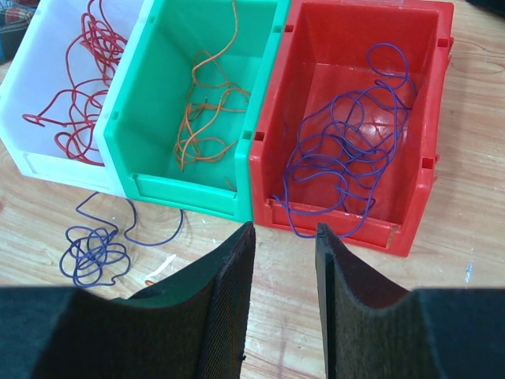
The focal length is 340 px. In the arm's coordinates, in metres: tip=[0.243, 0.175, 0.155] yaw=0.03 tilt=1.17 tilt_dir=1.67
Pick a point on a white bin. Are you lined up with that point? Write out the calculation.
White bin: at (36, 76)
Spot straight below the gripper: (323, 260)
Offset right in the picture: about -0.256 m
Offset up in the picture: about 0.165 m
Picture right, in the arm's axes = (cos(yaw), sin(yaw)) = (cos(0.03), sin(0.03)) = (1.000, 0.030)
Picture up, in the arm's axes = (-sin(yaw), cos(yaw)) = (-0.030, 1.000)
Move = offset right * picture right + offset up * picture up = -0.256 * (1.000, 0.030) + 0.165 * (-0.030, 1.000) = (-0.261, 0.157) m
Goal = tip + move = (0.243, 0.175) + (-0.261, 0.157) = (-0.018, 0.332) m
Distance to move = sqrt((-0.261)^2 + 0.157^2) = 0.305 m
Lined up (within 0.02 m)? 0.305 >= 0.02, so no
